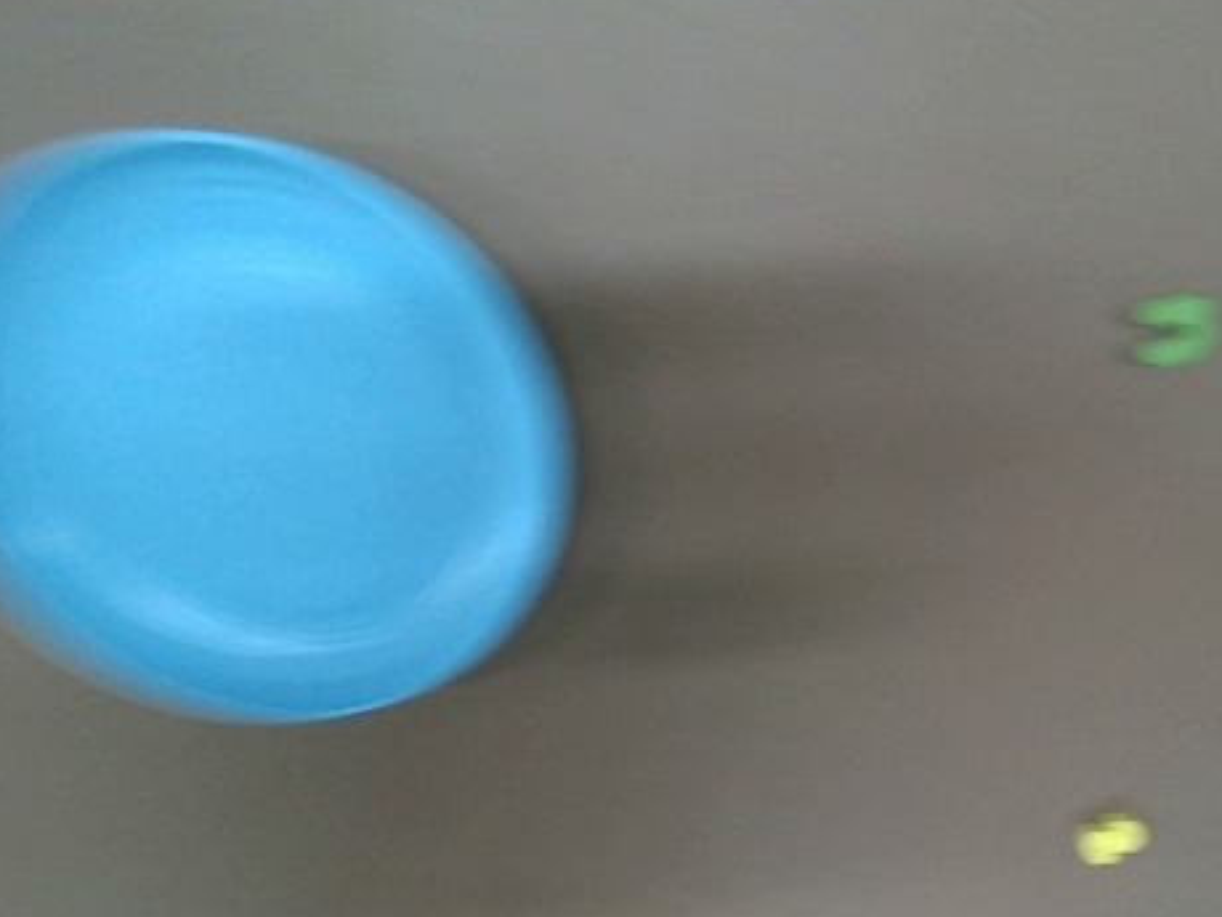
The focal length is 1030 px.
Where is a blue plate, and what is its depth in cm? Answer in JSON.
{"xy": [237, 426], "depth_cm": 35.0}
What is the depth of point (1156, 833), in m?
0.483
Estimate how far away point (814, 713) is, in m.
0.432
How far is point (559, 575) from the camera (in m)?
0.393
